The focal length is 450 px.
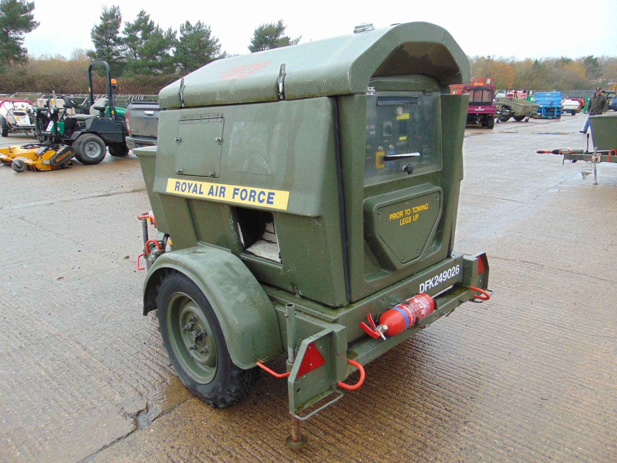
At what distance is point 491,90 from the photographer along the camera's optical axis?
21062 millimetres

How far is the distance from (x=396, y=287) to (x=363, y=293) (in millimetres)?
290

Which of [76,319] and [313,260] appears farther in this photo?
[76,319]

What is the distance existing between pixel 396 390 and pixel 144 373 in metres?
1.70

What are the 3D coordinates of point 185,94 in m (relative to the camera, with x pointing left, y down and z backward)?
(0.77, -0.87, -2.83)

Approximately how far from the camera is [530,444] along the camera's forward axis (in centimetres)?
239

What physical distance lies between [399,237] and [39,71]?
44359mm

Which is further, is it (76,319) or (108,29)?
(108,29)

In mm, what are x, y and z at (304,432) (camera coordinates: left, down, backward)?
(21, 1122, -2496)

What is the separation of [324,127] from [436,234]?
1322mm

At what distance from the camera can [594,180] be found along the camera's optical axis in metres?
9.06

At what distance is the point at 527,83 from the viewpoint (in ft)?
188

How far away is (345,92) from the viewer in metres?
2.01

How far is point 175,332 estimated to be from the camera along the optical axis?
2945mm

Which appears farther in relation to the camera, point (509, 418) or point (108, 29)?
point (108, 29)

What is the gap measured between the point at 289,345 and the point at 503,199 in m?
6.73

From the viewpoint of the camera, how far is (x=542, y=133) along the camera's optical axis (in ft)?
62.4

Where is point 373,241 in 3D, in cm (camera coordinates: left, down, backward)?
(-36, 5, -245)

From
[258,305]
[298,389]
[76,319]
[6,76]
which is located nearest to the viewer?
[298,389]

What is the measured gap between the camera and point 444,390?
2865 mm

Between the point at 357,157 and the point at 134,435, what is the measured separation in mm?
1952

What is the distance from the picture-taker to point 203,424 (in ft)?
8.45

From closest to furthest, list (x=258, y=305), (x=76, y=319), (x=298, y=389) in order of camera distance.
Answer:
(x=298, y=389) → (x=258, y=305) → (x=76, y=319)
